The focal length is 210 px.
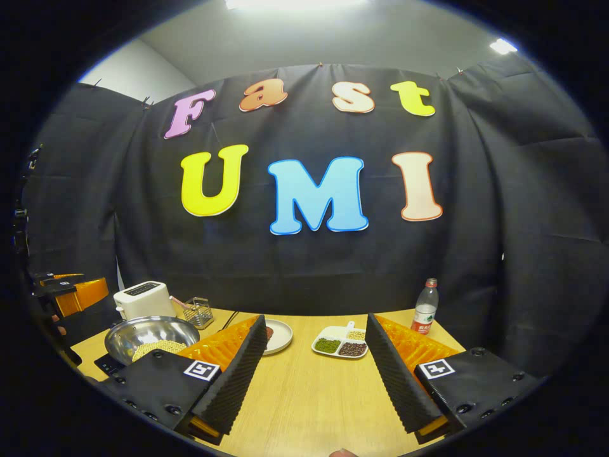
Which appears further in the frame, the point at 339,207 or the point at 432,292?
the point at 339,207

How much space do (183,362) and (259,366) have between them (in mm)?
487

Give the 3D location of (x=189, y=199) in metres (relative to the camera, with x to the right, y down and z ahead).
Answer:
(-0.496, -0.143, 0.775)

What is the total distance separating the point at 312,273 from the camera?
73.7 cm

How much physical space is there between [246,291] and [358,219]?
54.3 cm

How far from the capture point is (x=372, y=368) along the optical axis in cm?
37.0

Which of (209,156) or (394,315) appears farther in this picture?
(209,156)

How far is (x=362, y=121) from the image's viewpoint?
0.71 meters

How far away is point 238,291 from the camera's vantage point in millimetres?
771

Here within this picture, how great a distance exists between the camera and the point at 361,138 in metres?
0.71

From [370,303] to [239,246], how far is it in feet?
1.87

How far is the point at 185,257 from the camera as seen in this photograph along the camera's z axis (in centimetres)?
78.9

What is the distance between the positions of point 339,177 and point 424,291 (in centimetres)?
52.3

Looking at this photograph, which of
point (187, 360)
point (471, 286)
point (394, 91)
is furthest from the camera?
point (394, 91)

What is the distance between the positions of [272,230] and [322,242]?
192mm

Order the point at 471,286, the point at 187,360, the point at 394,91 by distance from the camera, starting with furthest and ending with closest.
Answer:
the point at 394,91
the point at 471,286
the point at 187,360

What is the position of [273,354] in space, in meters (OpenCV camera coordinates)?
(-0.093, 0.402, 0.469)

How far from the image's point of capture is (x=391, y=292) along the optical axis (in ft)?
2.29

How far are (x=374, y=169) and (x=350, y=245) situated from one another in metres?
0.34

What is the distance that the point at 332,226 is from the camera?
0.73m

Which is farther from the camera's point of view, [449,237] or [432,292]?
[449,237]

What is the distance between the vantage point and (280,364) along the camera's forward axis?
421 mm

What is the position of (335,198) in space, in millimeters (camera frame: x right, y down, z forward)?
(113, -122, 725)
